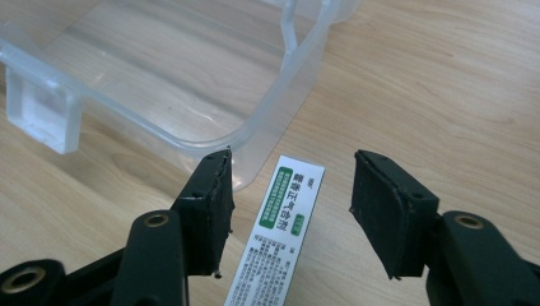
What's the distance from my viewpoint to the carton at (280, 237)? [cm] 14.3 centimeters
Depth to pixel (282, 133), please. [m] 0.275 meters
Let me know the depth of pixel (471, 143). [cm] 26.8 centimeters
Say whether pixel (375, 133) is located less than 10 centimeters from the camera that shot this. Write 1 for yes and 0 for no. 0
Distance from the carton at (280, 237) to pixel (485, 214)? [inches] 8.1 inches
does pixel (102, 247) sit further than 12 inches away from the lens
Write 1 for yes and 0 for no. 0
